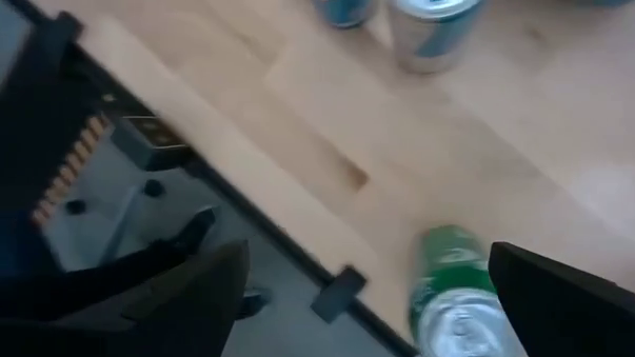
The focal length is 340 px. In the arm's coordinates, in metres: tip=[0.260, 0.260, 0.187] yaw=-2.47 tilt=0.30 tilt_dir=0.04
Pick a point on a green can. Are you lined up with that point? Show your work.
Green can: at (455, 300)
Where the gripper would land: (403, 174)
Offset right in the image ≈ 0.035 m
Offset up in the image ≈ -0.048 m
Image right, in the arm's axes = (cos(yaw), sin(yaw)) = (cos(-2.47), sin(-2.47)) = (-0.783, -0.622)
Image up, in the arm's axes = (-sin(yaw), cos(yaw)) = (0.622, -0.783)
Move = offset right × image right + offset up × image up = 0.035 × (-0.783, -0.622) + (-0.048) × (0.622, -0.783) = (-0.057, 0.016) m
Target = tip + move = (0.260, 0.260) + (-0.057, 0.016) = (0.203, 0.276) m
Length of the move = √((-0.057)² + 0.016²) = 0.059 m
Lined up (within 0.02 m)? 0.059 ≥ 0.02, so no
